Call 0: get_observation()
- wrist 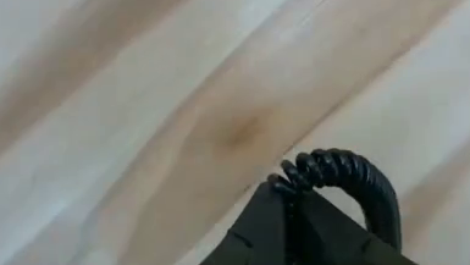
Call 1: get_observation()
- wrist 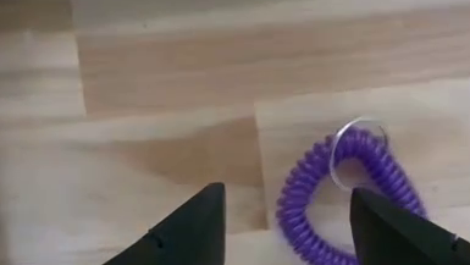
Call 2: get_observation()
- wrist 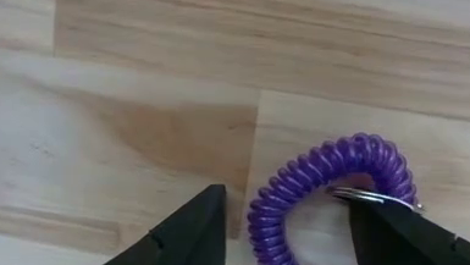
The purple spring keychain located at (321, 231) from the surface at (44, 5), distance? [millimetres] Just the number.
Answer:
99
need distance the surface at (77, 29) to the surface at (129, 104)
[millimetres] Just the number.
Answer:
24
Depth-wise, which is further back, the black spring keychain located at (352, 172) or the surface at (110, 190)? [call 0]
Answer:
surface at (110, 190)
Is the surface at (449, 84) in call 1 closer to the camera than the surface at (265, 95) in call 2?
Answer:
no
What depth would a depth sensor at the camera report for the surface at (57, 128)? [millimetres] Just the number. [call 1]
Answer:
144
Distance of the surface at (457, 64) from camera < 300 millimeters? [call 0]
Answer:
yes
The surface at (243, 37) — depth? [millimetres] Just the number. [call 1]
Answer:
138
